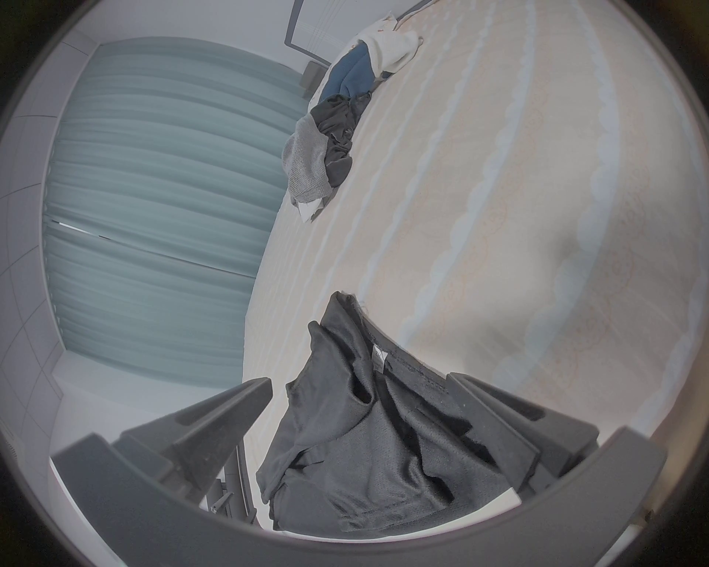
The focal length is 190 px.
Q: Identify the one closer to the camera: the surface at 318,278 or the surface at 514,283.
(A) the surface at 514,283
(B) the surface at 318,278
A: A
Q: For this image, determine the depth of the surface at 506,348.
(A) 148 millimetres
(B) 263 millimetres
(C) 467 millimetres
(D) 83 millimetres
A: D
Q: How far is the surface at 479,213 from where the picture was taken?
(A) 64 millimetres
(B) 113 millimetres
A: B
